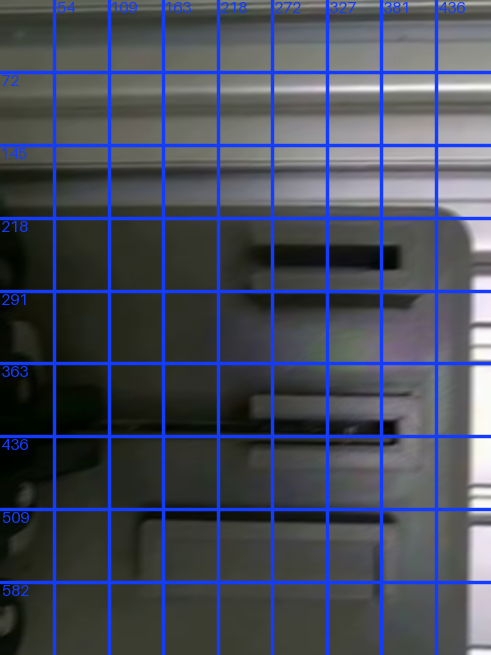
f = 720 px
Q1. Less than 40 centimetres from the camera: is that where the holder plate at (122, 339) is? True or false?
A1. true

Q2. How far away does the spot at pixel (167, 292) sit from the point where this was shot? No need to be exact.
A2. 17 centimetres

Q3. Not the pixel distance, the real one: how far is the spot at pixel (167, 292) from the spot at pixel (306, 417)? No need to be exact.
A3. 5 centimetres

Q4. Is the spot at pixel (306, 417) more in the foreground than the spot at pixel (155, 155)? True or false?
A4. true

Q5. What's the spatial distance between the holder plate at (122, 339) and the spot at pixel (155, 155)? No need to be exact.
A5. 5 centimetres

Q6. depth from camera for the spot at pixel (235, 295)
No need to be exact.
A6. 17 centimetres

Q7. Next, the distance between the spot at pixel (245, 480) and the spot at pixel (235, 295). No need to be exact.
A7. 4 centimetres

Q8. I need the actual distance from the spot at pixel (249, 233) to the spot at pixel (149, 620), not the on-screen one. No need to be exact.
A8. 10 centimetres

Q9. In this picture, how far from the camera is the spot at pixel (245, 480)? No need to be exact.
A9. 17 centimetres

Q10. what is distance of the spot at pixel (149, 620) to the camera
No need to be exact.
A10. 17 centimetres

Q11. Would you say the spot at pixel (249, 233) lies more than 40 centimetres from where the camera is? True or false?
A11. false

